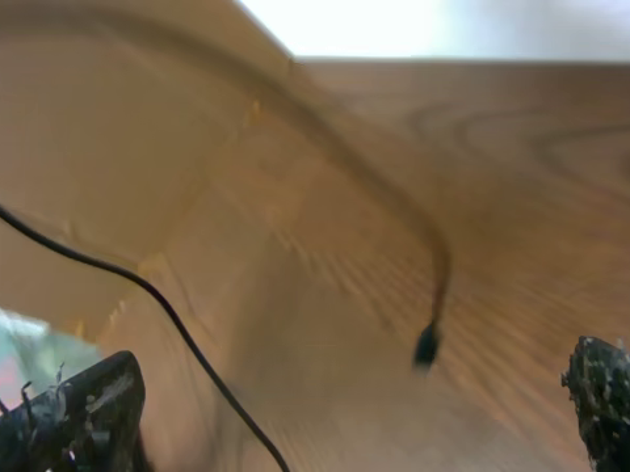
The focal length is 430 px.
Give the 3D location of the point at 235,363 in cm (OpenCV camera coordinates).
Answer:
(-11.1, 18.1, 61.2)

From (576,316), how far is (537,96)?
0.259 metres

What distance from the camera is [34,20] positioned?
0.773 m

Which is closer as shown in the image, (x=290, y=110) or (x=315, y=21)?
(x=315, y=21)

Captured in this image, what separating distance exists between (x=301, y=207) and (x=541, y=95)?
0.372m

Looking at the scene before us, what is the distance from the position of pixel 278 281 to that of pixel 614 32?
491 millimetres

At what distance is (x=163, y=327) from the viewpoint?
0.816 metres

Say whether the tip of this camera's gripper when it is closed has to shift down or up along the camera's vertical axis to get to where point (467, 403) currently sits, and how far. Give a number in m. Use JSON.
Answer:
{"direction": "down", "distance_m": 0.110}

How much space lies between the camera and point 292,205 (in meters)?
0.702

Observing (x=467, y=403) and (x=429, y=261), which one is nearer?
(x=467, y=403)

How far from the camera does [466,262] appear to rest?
1.385 feet

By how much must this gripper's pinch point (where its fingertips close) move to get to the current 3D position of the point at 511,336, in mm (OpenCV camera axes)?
(164, 53, 262)

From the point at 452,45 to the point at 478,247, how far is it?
0.999 feet

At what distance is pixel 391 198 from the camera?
545 millimetres

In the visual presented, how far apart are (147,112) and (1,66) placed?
0.242 metres

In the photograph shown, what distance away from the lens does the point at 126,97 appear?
0.878m

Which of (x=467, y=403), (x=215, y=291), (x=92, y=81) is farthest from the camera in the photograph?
(x=92, y=81)

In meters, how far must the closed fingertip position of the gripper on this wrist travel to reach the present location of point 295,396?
0.435

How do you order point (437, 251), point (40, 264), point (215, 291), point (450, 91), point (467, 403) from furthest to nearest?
1. point (40, 264)
2. point (215, 291)
3. point (450, 91)
4. point (437, 251)
5. point (467, 403)

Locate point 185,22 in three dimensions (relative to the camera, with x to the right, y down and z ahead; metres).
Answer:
(-0.262, -0.436, 0.882)

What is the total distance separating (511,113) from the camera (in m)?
0.471

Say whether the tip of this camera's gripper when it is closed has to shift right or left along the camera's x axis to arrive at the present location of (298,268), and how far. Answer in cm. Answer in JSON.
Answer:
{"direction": "left", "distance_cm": 2.8}

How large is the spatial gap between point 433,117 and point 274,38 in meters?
0.566

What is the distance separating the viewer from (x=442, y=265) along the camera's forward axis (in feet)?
1.446

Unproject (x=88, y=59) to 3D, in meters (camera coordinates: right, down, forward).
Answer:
(-0.426, -0.334, 0.828)

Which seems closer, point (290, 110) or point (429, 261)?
point (429, 261)

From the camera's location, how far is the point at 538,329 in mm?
343
